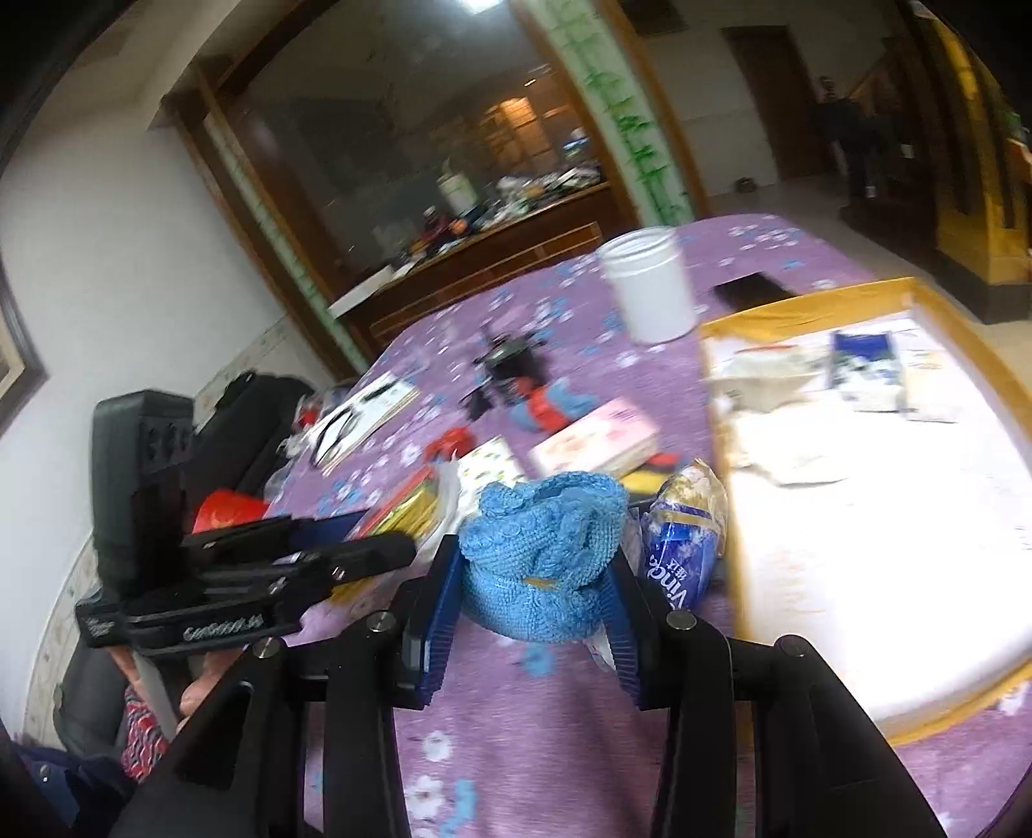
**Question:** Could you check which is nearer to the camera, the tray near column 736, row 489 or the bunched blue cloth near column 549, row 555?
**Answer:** bunched blue cloth

